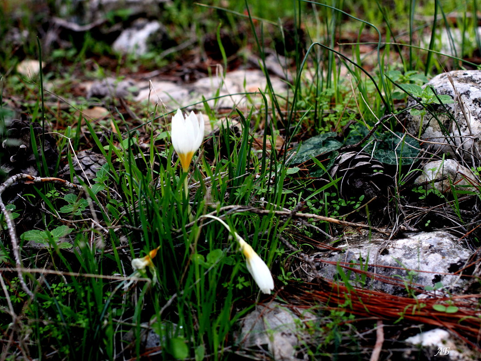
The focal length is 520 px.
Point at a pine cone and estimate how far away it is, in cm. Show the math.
Location: (361, 175)
Edges: (334, 164), (391, 186)
Size in the image = sqrt((391 - 334)^2 + (186 - 164)^2) = 61 px
True size: about 6.6 cm
Distance from the camera = focal length * true size / size in the image = 520 * 6.6 / 61 = 56.3 cm
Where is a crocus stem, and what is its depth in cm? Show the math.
Location: (187, 195)
Edges: (184, 173), (190, 220)
Size in the image = sqrt((190 - 184)^2 + (220 - 173)^2) = 47 px
True size: about 4.3 cm
Distance from the camera = focal length * true size / size in the image = 520 * 4.3 / 47 = 47.6 cm
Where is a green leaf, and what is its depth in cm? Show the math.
Location: (316, 147)
Edges: (291, 160), (335, 135)
Size in the image = sqrt((335 - 291)^2 + (160 - 135)^2) = 51 px
True size: about 6.0 cm
Distance from the camera = focal length * true size / size in the image = 520 * 6.0 / 51 = 61.2 cm
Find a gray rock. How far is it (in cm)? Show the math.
Location: (400, 261)
Edges: (318, 263), (467, 259)
Size in the image = sqrt((467 - 318)^2 + (263 - 259)^2) = 149 px
True size: about 13.7 cm
Distance from the camera = focal length * true size / size in the image = 520 * 13.7 / 149 = 47.8 cm
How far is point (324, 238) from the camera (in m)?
0.53
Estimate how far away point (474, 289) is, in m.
0.44
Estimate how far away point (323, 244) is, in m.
0.51
